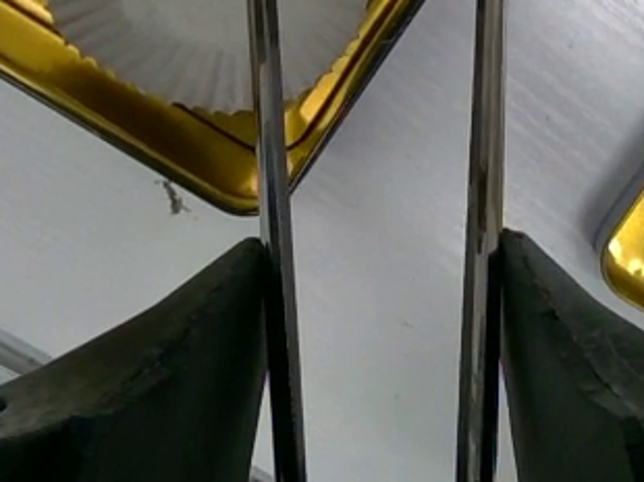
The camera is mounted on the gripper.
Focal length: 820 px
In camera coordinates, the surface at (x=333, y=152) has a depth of 25.2 cm.
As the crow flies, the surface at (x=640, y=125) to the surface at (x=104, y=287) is 17.7 cm.
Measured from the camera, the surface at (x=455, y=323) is 27.4 cm away.
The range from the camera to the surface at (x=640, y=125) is 24.4 cm.
